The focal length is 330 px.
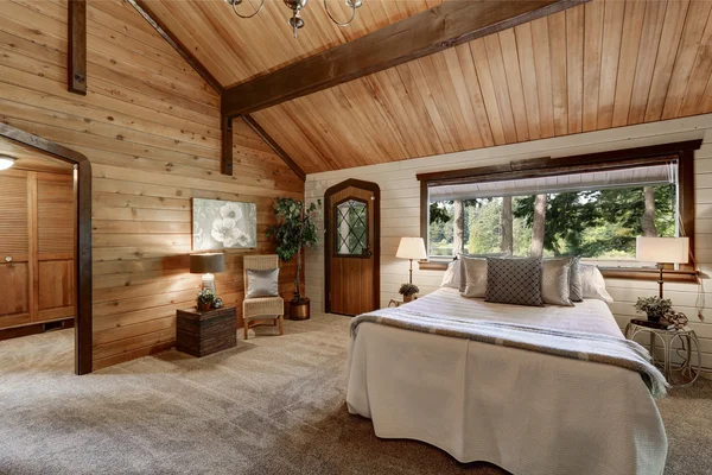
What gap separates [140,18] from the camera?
3596mm

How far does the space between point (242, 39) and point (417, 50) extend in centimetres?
200

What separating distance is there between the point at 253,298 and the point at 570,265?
138 inches

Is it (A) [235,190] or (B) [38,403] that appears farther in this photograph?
(A) [235,190]

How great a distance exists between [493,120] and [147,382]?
4284 millimetres

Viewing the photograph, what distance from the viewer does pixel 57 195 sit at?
463 centimetres

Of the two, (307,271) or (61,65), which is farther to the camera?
(307,271)

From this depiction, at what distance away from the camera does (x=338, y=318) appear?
16.6ft

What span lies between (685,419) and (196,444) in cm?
323

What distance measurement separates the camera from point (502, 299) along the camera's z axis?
9.93 feet

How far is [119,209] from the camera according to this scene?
338cm

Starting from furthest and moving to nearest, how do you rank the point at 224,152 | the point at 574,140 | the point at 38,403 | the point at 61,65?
the point at 224,152, the point at 574,140, the point at 61,65, the point at 38,403

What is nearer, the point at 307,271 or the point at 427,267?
the point at 427,267

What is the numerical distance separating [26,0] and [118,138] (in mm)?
1208

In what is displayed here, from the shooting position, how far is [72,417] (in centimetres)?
234

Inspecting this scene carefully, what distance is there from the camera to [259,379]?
9.63 feet

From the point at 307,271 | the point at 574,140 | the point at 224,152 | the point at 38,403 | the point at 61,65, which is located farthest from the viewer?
the point at 307,271

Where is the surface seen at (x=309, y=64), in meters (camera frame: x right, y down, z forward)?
(-0.48, -1.77, 3.42)

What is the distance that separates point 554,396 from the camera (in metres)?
1.61

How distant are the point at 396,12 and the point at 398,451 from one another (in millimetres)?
3317

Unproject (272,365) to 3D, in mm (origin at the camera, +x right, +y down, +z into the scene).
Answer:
(-817, 1246, 3256)

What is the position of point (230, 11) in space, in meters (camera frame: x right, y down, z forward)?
(-1.24, -2.25, 3.31)

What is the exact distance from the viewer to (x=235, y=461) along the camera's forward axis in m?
1.88
